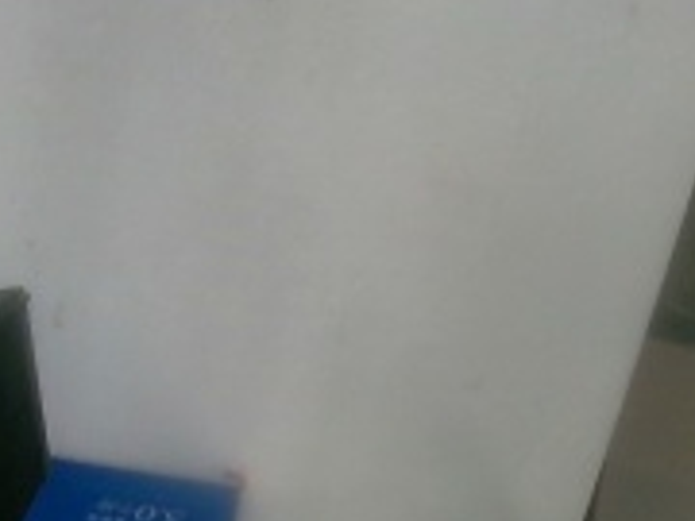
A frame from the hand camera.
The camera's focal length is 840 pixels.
Q: Say the depth of the sheet @ x=295, y=125. Use centimetres. No need to be exact.
A: Estimated at 29 cm.
Q: Let me know the depth of pixel x=361, y=387. Use centimetres. No need to be exact.
A: Somewhere near 32 cm.
Q: how far away is pixel x=94, y=283 from the camera in this shot
Use centimetres. No need to be exact.
A: Depth: 31 cm.
Q: Find the depth of pixel x=592, y=75. Use centimetres. No need to be exact.
A: Somewhere near 29 cm.
Q: Quick one: depth of pixel x=48, y=210? Use centimetres. No need to be exact.
A: Pixel x=48, y=210 sits about 30 cm away.
